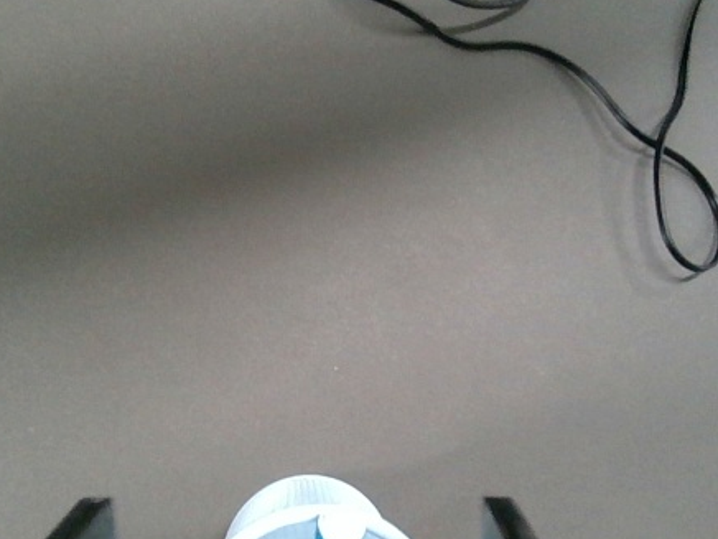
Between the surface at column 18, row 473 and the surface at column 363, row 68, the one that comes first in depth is the surface at column 18, row 473.
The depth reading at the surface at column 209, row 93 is 336 mm.
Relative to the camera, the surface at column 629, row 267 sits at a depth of 353 mm.
